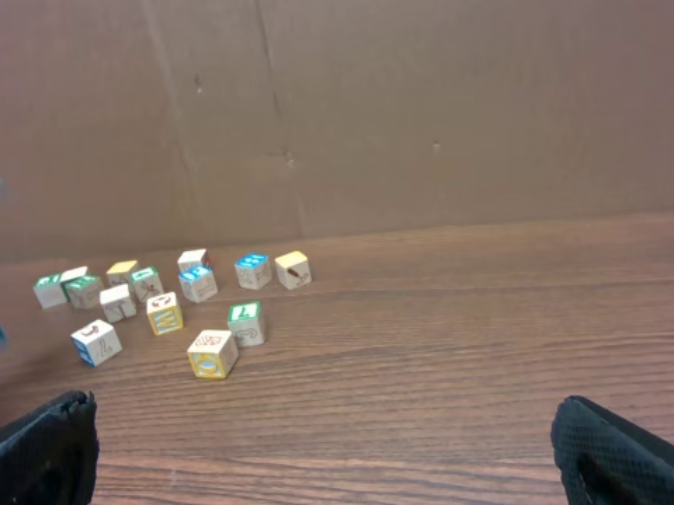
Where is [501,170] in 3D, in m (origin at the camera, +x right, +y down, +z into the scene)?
(0.210, -0.105, 0.579)

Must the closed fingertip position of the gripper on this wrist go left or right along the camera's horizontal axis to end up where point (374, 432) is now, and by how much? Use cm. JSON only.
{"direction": "right", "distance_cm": 2.7}

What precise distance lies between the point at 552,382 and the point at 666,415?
0.07 m

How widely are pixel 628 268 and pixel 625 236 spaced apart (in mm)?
79

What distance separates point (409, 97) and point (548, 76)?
6.31 inches

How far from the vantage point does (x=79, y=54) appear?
0.59 metres

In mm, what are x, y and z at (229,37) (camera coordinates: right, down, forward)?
(-131, -263, 551)

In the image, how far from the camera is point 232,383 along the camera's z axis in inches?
15.51

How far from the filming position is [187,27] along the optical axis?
1.816 ft

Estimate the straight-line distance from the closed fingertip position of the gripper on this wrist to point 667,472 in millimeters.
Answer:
57

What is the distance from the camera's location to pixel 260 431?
0.34 m

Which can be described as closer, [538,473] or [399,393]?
[538,473]

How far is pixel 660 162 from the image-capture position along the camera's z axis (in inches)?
21.60

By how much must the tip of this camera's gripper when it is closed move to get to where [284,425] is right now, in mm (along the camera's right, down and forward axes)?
(-39, 96, 247)

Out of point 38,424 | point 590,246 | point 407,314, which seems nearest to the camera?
point 38,424

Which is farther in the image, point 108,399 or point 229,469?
point 108,399

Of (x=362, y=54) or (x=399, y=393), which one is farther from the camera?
(x=362, y=54)

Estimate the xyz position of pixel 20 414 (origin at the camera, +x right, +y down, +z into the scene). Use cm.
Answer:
(-27.9, 14.3, 39.7)

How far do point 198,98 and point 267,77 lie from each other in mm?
98

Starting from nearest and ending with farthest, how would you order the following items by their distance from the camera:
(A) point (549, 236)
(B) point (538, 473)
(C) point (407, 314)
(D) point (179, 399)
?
(B) point (538, 473)
(D) point (179, 399)
(C) point (407, 314)
(A) point (549, 236)

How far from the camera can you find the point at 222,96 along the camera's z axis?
584 mm

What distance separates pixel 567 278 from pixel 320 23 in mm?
396

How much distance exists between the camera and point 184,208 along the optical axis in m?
0.67

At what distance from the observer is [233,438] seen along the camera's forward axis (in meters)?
0.34

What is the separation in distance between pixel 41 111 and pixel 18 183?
0.450 feet

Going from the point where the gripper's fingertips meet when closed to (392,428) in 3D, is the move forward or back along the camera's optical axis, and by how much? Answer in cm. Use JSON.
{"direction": "forward", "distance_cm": 23.0}

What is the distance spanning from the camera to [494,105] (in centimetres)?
54.6
